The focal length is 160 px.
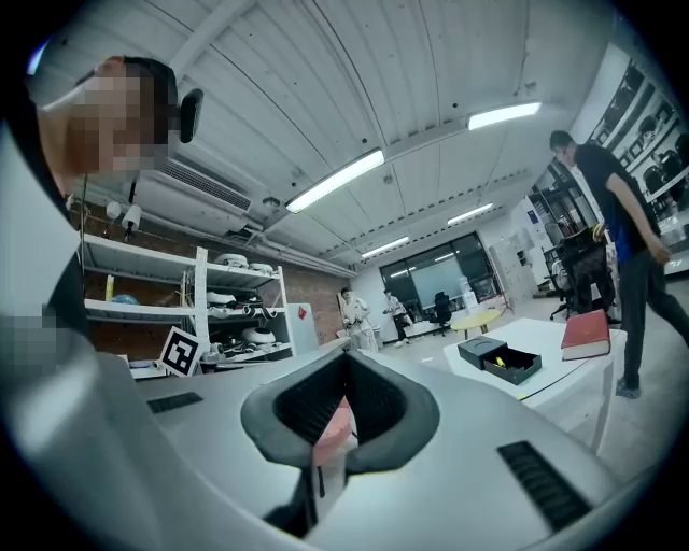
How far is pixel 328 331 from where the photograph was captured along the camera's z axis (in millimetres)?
3664

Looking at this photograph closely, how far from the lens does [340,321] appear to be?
4283 millimetres

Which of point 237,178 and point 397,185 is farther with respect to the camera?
point 397,185

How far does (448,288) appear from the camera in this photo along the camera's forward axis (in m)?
4.508

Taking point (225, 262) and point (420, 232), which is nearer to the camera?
point (225, 262)

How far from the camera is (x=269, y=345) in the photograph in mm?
1538

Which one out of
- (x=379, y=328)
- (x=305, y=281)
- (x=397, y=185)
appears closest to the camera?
(x=397, y=185)

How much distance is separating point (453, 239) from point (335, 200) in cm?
414.3

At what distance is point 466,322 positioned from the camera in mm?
1574

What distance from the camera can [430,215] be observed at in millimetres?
3180

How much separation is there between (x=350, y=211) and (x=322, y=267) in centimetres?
166.4

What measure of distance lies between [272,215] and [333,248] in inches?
76.93

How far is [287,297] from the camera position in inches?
116.22

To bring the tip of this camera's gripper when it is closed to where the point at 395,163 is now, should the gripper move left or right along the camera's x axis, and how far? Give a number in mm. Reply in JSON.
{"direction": "right", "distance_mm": 688}

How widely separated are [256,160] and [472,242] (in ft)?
18.786

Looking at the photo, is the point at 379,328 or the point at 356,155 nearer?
the point at 356,155

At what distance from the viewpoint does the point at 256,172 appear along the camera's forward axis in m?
1.584

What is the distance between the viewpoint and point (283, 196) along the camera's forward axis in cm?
207.1

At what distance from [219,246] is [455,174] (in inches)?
159.34

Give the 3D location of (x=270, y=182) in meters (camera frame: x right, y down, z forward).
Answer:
(-0.933, -1.088, 1.779)

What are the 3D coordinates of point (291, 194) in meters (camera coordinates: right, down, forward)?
(-0.755, -1.046, 2.072)

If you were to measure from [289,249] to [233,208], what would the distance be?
1.253m

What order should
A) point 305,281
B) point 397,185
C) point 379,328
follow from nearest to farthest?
point 397,185 < point 305,281 < point 379,328

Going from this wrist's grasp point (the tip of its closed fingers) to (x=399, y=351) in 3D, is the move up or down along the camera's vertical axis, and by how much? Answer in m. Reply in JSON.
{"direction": "down", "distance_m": 1.981}

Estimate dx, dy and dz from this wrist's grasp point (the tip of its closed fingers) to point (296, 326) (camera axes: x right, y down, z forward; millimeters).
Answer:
(-645, 701, 1936)

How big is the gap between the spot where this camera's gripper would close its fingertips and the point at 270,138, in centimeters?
191.7

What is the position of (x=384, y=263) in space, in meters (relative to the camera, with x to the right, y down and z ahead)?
(1.294, -0.224, 5.299)
